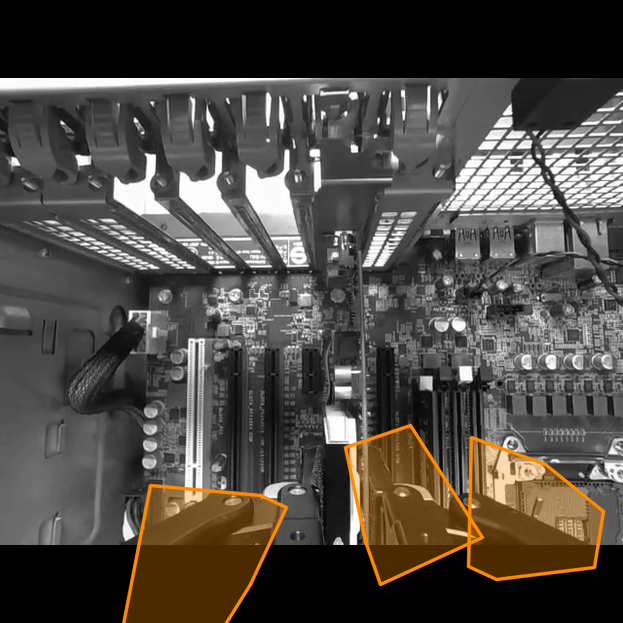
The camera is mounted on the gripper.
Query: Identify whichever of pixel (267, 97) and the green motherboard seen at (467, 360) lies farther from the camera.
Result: The green motherboard seen at (467, 360).
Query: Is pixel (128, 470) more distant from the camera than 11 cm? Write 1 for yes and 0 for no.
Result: 1
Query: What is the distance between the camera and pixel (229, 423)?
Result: Approximately 21.4 cm.
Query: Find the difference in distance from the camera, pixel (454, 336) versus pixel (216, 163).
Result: Approximately 10.1 cm.
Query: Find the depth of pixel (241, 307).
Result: Approximately 22.1 cm.
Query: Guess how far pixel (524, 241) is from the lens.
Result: Approximately 19.8 cm.
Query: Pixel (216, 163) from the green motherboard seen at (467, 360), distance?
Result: Approximately 16.4 cm.
